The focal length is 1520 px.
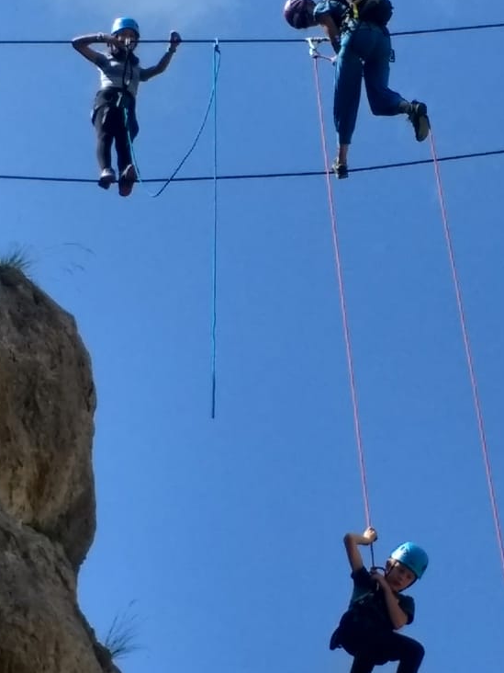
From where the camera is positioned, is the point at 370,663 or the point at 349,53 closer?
the point at 370,663

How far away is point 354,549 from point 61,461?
2.66 meters

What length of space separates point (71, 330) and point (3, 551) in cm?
366

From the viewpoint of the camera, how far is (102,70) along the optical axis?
623 inches

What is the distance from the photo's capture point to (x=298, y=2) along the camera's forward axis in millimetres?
15816

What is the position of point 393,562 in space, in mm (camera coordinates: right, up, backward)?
(1220, -1945, -13028)

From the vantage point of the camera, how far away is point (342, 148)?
15.0 m

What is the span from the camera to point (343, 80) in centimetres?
1520

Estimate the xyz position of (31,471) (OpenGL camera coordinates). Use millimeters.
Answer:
(-1848, -1131, -12838)

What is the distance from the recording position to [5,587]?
10678 mm

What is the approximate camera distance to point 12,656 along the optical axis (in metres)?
10.2

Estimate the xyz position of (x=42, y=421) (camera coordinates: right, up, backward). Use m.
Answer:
(-1.79, -0.73, -13.15)

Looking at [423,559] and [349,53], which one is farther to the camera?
[349,53]

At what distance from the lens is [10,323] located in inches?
530

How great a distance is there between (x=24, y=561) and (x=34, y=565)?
128 mm

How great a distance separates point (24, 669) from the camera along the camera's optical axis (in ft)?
33.5

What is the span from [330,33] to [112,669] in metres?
7.29

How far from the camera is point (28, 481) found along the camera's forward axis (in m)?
12.8

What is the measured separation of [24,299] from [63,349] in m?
0.59

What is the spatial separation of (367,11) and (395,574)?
19.3 feet
